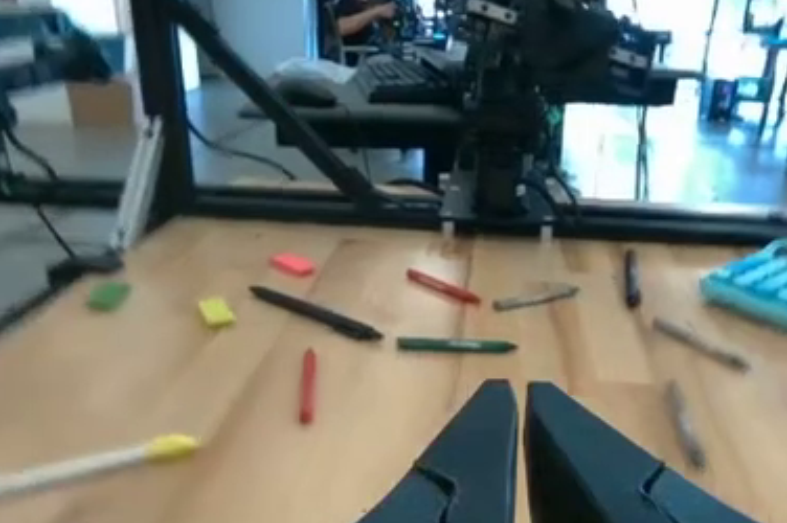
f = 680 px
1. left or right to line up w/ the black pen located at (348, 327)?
left
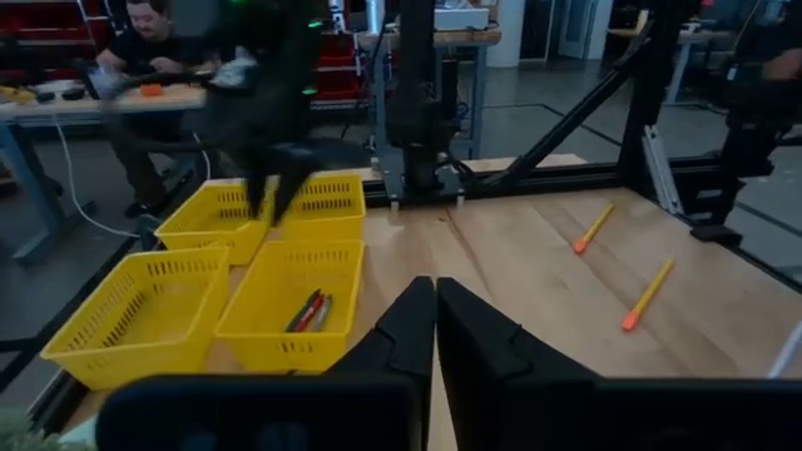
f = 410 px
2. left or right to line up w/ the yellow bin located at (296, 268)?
left
